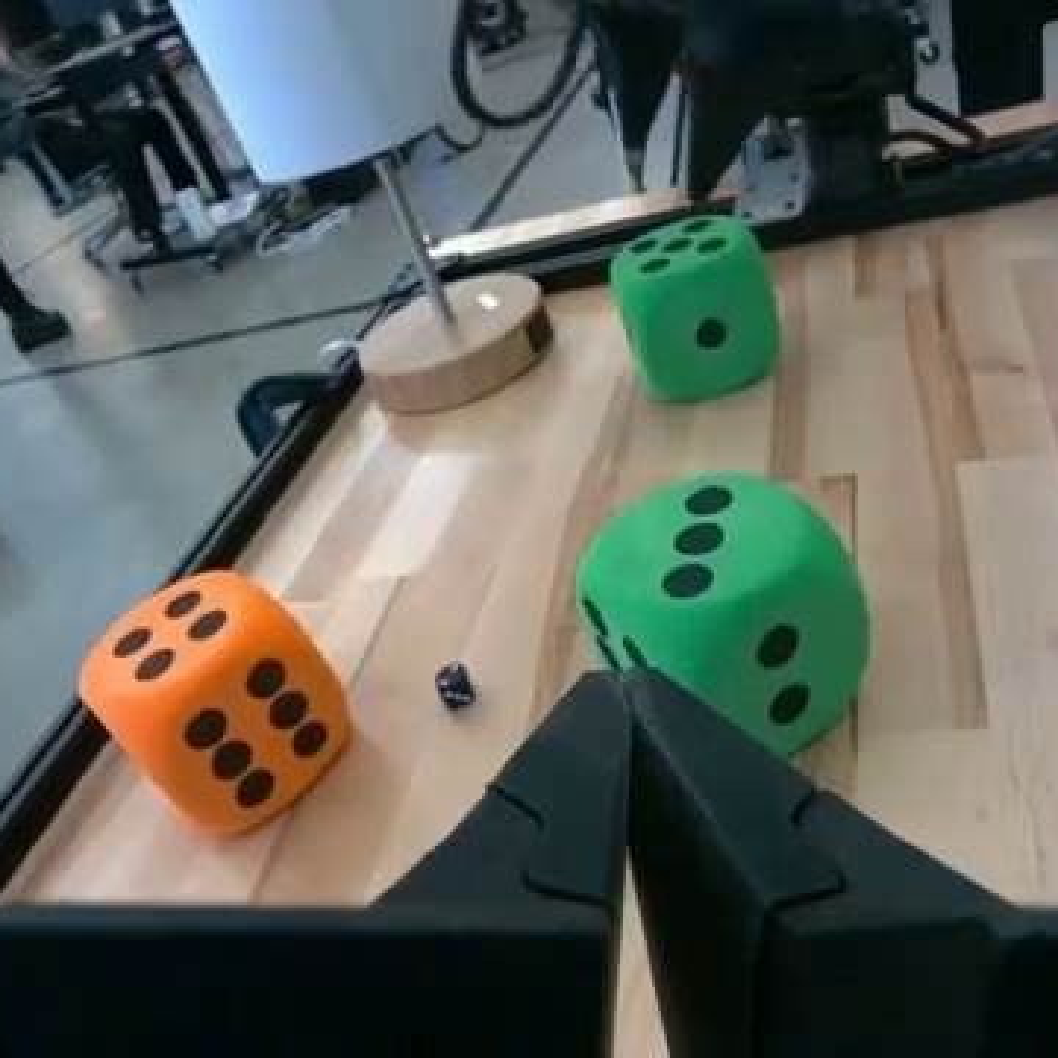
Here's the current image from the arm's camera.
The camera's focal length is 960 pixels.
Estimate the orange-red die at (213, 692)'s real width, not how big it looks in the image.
Approx. 10.6 cm.
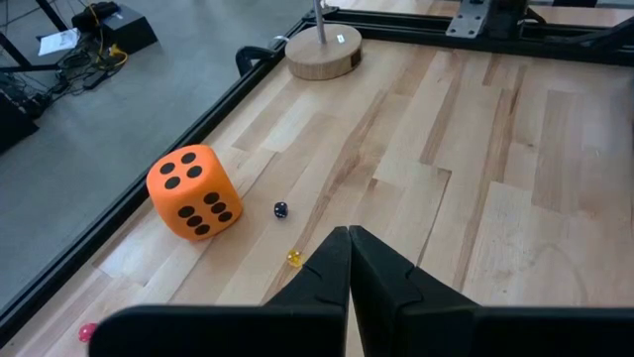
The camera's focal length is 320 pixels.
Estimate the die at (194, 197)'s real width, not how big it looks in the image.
Approx. 7.8 cm.
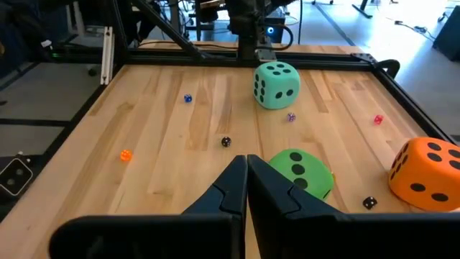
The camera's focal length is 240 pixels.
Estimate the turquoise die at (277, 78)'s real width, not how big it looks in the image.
Approx. 9.9 cm.
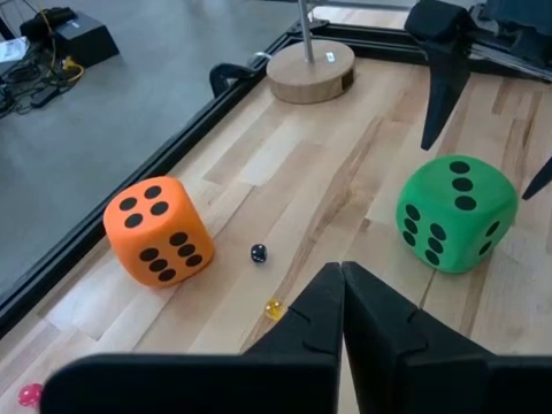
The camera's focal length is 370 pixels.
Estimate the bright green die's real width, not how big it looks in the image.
Approx. 10.3 cm.
